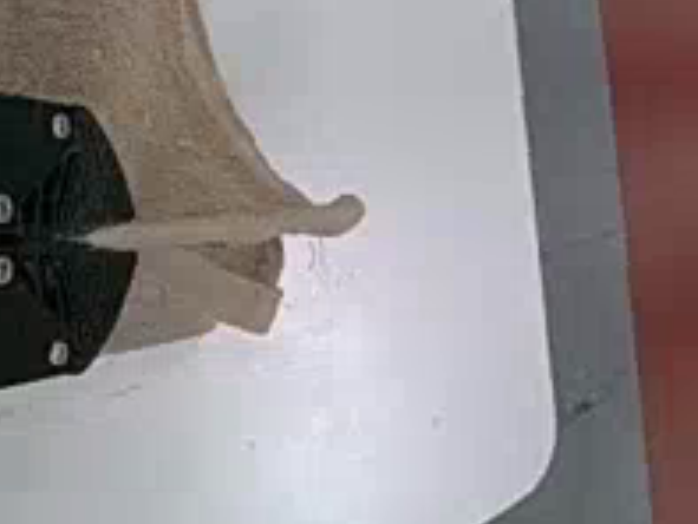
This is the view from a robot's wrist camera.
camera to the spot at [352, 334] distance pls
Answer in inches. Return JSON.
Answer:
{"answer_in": 14.9}
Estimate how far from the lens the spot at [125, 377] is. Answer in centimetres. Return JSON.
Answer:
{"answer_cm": 30.3}
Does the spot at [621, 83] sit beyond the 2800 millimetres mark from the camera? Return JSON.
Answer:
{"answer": false}
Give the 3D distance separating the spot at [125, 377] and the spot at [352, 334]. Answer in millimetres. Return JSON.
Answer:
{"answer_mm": 115}
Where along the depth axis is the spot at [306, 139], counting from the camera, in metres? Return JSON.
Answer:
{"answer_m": 0.360}
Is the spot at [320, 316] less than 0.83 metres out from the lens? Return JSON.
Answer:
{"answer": true}
